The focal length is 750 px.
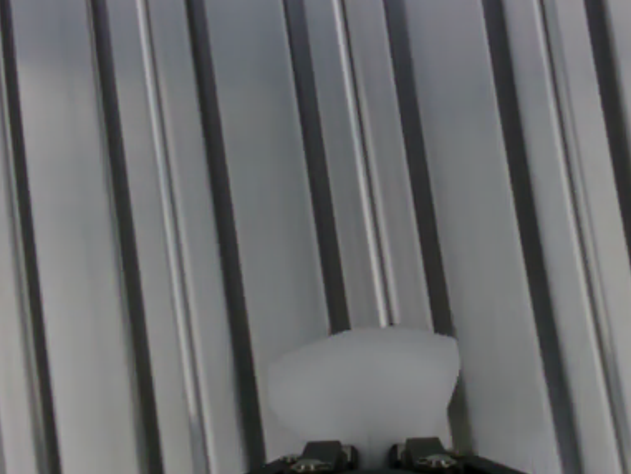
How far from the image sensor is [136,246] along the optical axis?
30.6 cm

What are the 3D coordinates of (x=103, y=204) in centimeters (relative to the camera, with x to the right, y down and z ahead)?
(-8.5, -1.3, 31.0)

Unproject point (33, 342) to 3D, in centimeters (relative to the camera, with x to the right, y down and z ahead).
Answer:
(-11.1, 4.2, 30.7)

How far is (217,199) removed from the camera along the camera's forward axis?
30.4 cm

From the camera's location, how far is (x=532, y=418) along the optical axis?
0.279 metres

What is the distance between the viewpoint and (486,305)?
0.940 feet

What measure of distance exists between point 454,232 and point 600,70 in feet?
0.285

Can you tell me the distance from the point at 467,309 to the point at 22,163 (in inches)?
7.43

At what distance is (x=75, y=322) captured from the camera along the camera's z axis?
30.6 centimetres

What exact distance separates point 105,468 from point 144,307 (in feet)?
0.209

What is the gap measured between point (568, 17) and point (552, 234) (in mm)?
87

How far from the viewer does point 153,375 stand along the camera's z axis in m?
0.299

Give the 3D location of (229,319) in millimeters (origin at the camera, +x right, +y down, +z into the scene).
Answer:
(-34, 32, 298)

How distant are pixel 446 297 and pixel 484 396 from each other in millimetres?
41

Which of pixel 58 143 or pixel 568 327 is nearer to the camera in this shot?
pixel 568 327

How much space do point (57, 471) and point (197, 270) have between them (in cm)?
9.5

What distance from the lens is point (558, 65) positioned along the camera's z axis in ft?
0.963

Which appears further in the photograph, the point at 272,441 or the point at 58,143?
the point at 58,143

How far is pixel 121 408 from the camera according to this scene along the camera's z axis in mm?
299

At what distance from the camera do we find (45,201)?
12.32 inches
